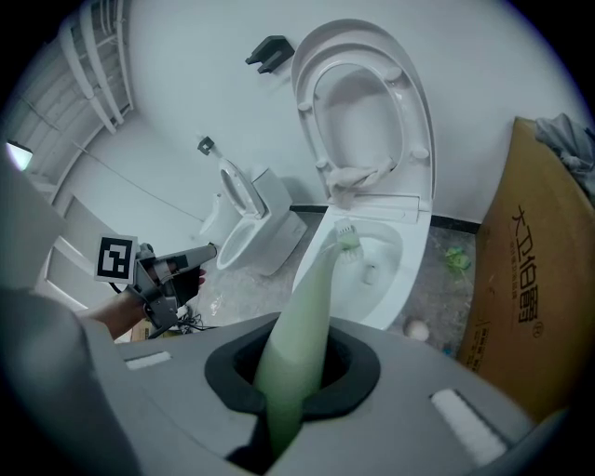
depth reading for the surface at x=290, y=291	37.8 inches.
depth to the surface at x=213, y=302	52.9 inches.
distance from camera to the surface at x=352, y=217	19.6 inches.
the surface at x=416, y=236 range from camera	12.9 inches.
